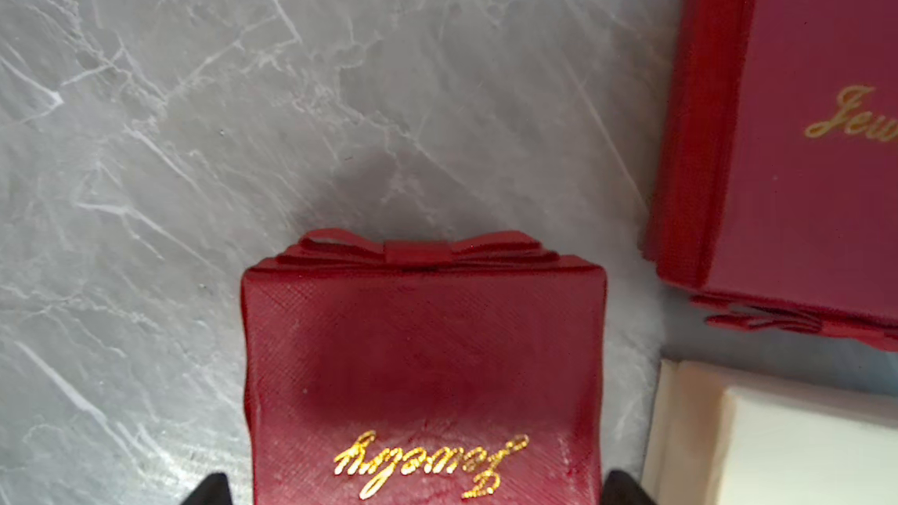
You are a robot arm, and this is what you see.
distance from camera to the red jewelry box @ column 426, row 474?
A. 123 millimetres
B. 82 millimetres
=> A.
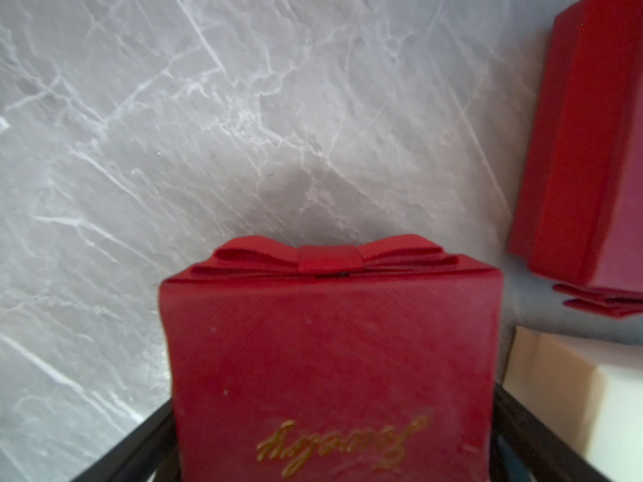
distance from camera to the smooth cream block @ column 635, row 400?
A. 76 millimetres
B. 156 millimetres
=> A.
